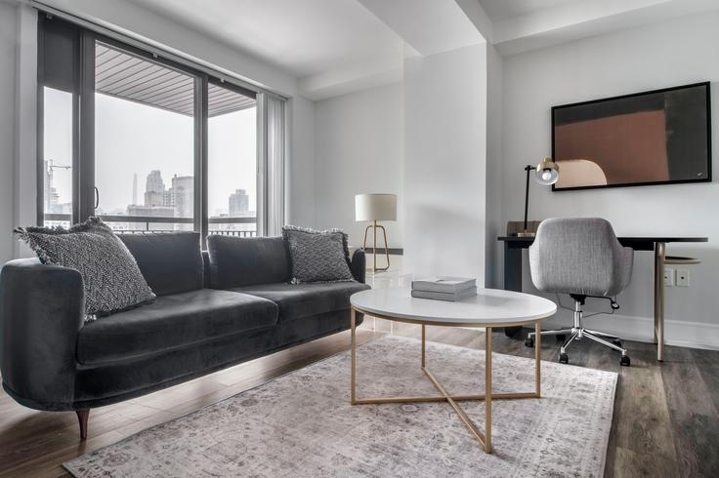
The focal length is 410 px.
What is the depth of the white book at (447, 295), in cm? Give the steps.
Edges: (412, 296), (476, 294)
Actual size ~ 29.2 cm
Size in the image = sqrt((476 - 412)**2 + (296 - 294)**2) = 64 px
Depth = focal length * actual size / size in the image = 410 * 29.2 / 64 = 187.1 cm
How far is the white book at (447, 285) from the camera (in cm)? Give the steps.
Edges: (411, 285), (476, 285)
Actual size ~ 29.7 cm
Size in the image = 476 - 411 = 65 px
Depth = focal length * actual size / size in the image = 410 * 29.7 / 65 = 187.3 cm
